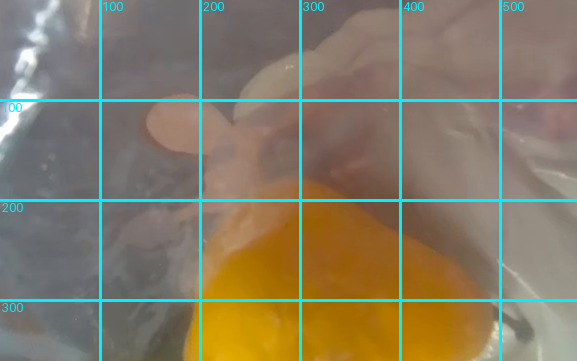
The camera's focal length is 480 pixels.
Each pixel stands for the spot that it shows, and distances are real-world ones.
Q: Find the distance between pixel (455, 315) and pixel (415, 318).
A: About 1.3 cm.
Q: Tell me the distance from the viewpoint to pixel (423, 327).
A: About 14.0 cm.
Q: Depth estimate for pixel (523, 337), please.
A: About 15.5 cm.
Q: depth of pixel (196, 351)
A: About 15.3 cm.
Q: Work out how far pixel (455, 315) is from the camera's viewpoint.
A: About 14.4 cm.
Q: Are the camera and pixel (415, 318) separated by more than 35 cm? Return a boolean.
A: False
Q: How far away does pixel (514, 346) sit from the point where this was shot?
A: About 15.7 cm.
